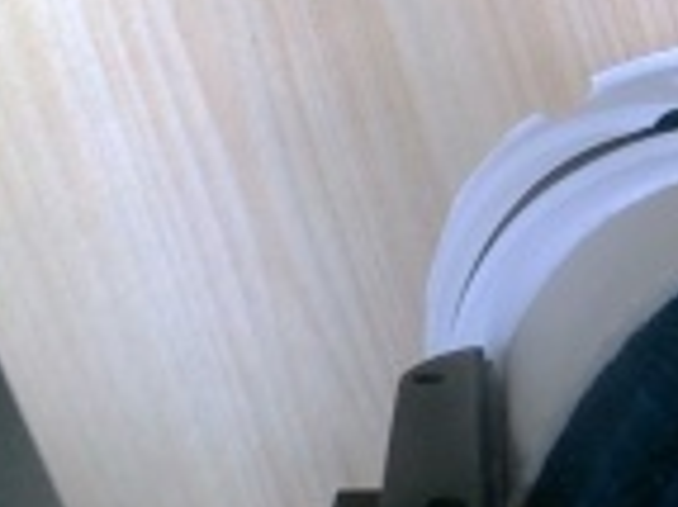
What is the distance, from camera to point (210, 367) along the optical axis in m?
0.224

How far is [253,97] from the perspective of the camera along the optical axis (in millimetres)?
210

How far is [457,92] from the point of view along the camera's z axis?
19.7cm

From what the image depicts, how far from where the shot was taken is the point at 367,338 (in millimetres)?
212

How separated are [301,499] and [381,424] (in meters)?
0.026

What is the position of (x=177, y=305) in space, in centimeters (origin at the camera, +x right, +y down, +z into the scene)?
(-3.3, 1.2, 22.4)

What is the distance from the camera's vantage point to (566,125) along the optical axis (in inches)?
7.08

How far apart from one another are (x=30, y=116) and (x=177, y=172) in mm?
33

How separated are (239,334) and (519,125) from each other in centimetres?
7.3

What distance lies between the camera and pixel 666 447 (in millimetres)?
73

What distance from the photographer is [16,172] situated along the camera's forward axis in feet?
0.752

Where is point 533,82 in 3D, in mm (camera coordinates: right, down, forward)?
(36, -31, 192)

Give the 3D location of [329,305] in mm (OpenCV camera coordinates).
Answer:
(-1, 11, 213)

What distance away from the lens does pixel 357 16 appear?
0.200m

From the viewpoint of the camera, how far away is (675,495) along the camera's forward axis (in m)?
0.070

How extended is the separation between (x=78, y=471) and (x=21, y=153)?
0.071 meters
